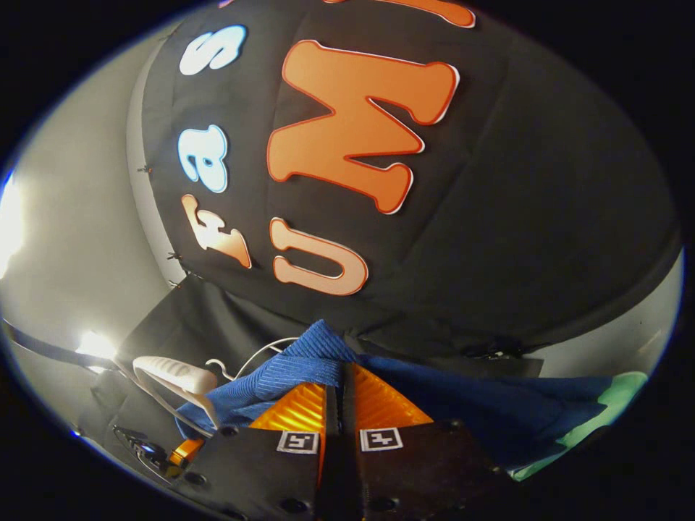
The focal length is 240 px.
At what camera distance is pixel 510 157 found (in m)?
0.30

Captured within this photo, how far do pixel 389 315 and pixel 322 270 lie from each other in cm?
31.2

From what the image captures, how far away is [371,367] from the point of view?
0.14 meters

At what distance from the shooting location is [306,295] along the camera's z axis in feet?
2.51

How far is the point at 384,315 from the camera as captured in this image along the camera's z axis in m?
0.78

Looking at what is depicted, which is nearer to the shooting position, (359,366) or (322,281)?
(359,366)

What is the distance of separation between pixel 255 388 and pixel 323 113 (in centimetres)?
46.4

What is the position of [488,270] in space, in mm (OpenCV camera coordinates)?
(356, 25, 510)

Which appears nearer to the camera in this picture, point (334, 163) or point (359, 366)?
point (359, 366)

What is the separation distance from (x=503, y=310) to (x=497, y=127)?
61.3 cm

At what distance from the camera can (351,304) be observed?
0.75 m

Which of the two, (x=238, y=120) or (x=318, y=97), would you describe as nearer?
(x=318, y=97)

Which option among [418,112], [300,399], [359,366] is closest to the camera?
[300,399]

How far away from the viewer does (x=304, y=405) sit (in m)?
0.09

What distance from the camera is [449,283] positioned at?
57.5 cm

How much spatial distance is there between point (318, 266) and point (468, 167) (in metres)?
0.47

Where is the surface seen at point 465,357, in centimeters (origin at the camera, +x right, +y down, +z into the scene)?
(56.4, 51.0, 90.2)

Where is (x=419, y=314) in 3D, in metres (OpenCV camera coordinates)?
(0.243, 0.202, 0.731)

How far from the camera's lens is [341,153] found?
0.40 meters

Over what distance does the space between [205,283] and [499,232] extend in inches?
46.37

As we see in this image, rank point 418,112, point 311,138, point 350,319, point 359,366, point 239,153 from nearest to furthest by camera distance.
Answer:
1. point 359,366
2. point 418,112
3. point 311,138
4. point 239,153
5. point 350,319

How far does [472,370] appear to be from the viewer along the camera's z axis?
34.14 inches

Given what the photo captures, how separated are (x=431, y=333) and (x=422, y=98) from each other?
879 mm
